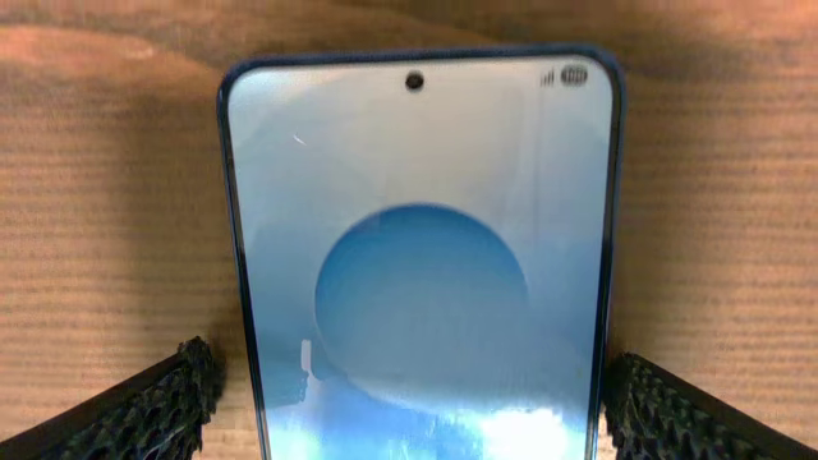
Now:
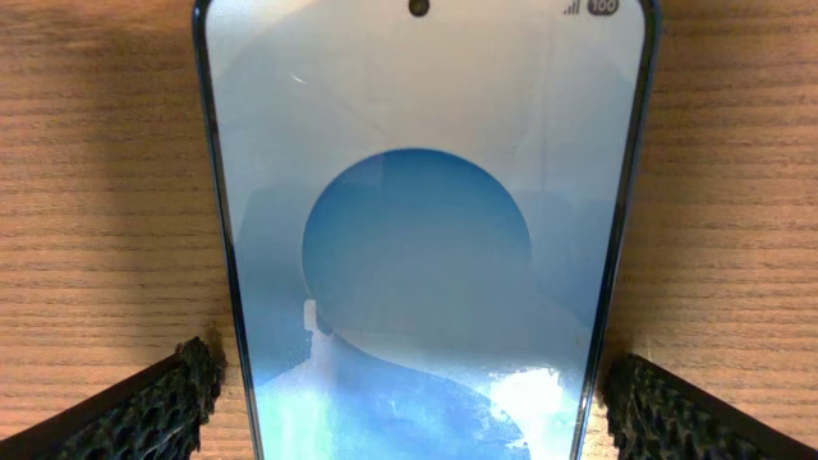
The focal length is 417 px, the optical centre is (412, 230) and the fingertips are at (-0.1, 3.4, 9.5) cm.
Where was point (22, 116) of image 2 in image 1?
[51, 168]
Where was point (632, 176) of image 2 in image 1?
[614, 219]
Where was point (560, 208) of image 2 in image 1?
[552, 254]
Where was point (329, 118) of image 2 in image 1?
[335, 180]
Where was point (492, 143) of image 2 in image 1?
[486, 197]
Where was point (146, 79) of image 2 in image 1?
[169, 139]
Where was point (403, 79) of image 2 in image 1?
[402, 145]
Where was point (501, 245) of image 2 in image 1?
[498, 290]
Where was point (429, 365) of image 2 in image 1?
[434, 405]
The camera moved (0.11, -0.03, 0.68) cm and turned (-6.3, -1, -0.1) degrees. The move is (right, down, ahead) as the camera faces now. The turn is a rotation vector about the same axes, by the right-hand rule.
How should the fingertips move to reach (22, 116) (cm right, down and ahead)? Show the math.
Same point in image 1: (51, 168)
Lens distortion: small
Without the rotation = (51, 168) rotated by (6.3, 1, 0.1) degrees = (56, 121)
Parallax in x = 56 - 22 = 34 px
Pixels from centre = 56 - 412 = -356 px
Depth = (focal length * move right - pixels from centre * move ahead) / parallax = (417 * 0.11 - (-356) * 0.68) / 34 = (45.87 - (-242.08)) / 34 = 287.95 / 34 = 8.5 cm
Right of the camera = (x - centre x) * depth / focal length = (22 - 412) * 8.5 / 417 = -7.9 cm
Down from the camera = (y - centre y) * depth / focal length = (116 - 230) * 8.5 / 417 = -2.3 cm
From the fingertips = (right, down, depth) - fingertips = (-7.9, -2.3, 8.5) - (-0.1, 3.4, 9.5) = (-7.8, -5.7, -1.0) cm
Between the fingers? no
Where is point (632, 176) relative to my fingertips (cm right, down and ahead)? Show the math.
Same point in image 1: (614, 219)
Lens distortion: small
Without the rotation = (614, 219) rotated by (6.3, 1, 0.1) degrees = (625, 173)
Parallax in x = 625 - 632 = -7 px, too small to triangulate
Depth by eye: about 8.1 cm
Right of the camera = (x - centre x) * depth / focal length = (632 - 412) * 8.1 / 417 = 4.3 cm
Down from the camera = (y - centre y) * depth / focal length = (176 - 230) * 8.1 / 417 = -1.0 cm
From the fingertips = (right, down, depth) - fingertips = (4.3, -1.0, 8.1) - (-0.1, 3.4, 9.5) = (4.4, -4.4, -1.4) cm
Between the fingers? no
